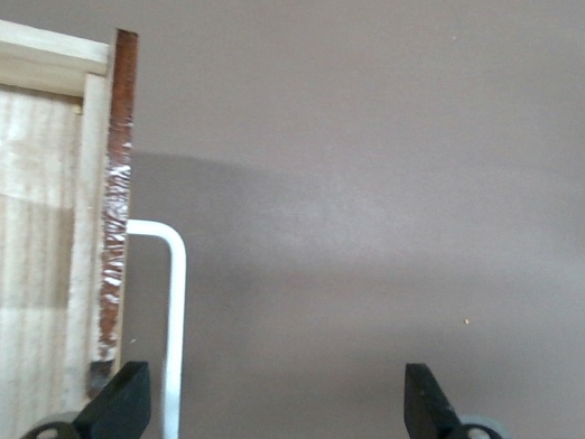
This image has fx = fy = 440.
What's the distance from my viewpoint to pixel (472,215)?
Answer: roughly 447mm
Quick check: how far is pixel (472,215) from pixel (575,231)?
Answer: roughly 152mm
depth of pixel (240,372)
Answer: roughly 354mm
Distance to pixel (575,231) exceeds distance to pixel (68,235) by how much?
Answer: roughly 263mm
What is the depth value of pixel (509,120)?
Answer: roughly 479mm
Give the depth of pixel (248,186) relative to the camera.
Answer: roughly 373mm
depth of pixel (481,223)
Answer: roughly 450mm
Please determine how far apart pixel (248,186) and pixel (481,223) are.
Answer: roughly 251mm
